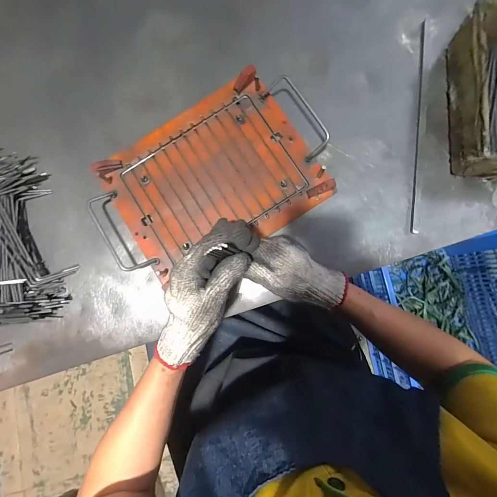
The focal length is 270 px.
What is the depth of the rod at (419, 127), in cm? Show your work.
Endpoints: (421, 22), (413, 234)
Actual size ~ 34.5 cm
Size in pixels = sqrt((421 - 413)**2 + (234 - 22)**2) = 212 px
Distance = focal length * actual size / size in pixels = 270 * 34.5 / 212 = 43.9 cm
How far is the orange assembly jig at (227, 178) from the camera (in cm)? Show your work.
Endpoints: (107, 245), (316, 114)
Actual size ~ 38.6 cm
Size in pixels = sqrt((316 - 107)**2 + (245 - 114)**2) = 247 px
Distance = focal length * actual size / size in pixels = 270 * 38.6 / 247 = 42.2 cm
